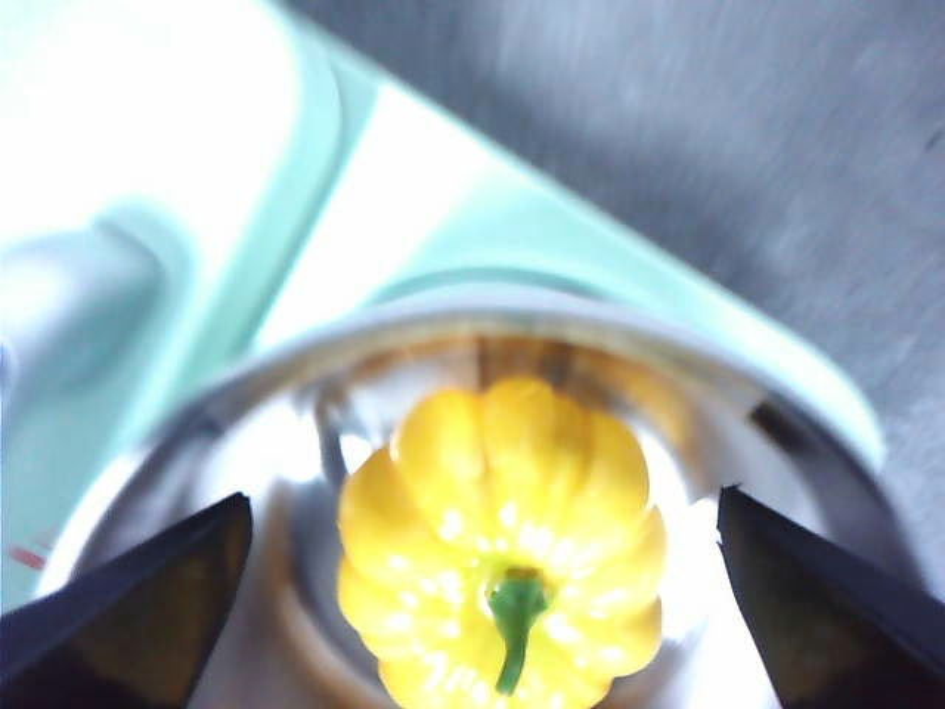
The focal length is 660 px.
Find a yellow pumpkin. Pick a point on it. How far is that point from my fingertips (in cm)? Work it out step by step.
Where the fingertips would meet: pixel (489, 512), depth ≈ 12.3 cm
Yellow pumpkin: pixel (502, 539), depth ≈ 13.7 cm
Ahead = object depth − fingertip depth = 13.7 − 12.3 = 1.4 cm
Right of the fingertips ≈ 0.3 cm
Down from the fingertips ≈ 0.9 cm
Distance = √(ahead² + right² + down²) = √(1.4² + 0.3² + 0.9²) = 1.7 cm
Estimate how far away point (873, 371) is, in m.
0.241
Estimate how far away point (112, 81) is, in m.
0.146
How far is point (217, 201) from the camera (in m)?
0.152
